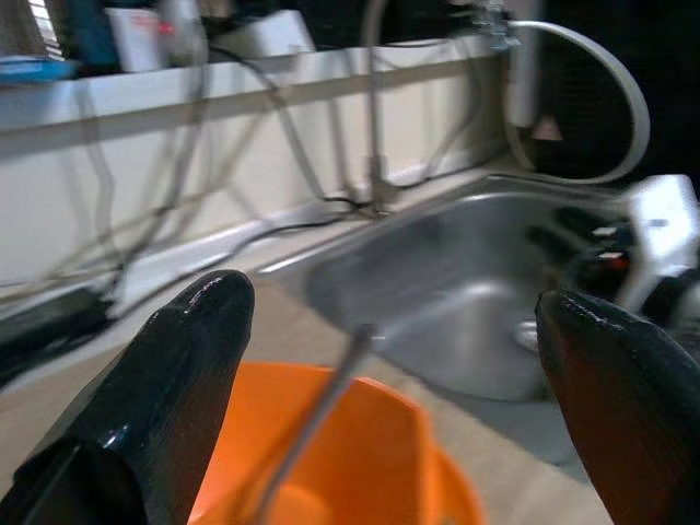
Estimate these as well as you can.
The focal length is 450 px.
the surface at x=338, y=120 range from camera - 26.0 in
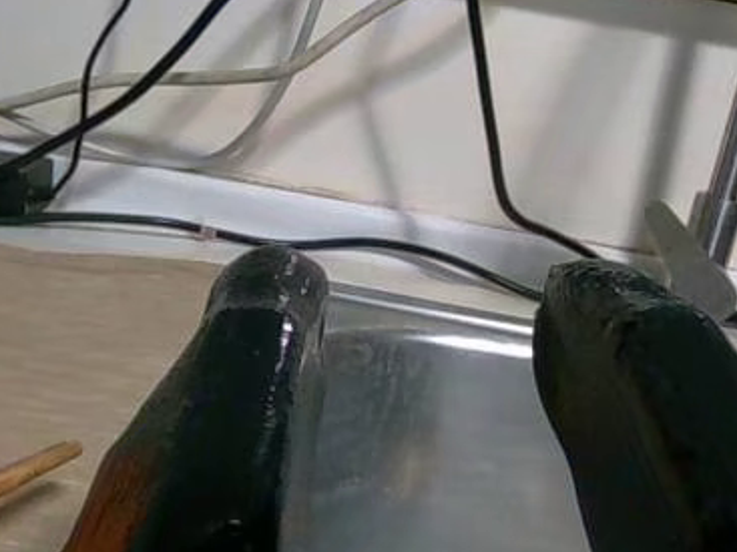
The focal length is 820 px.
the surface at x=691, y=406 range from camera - 2.6 in
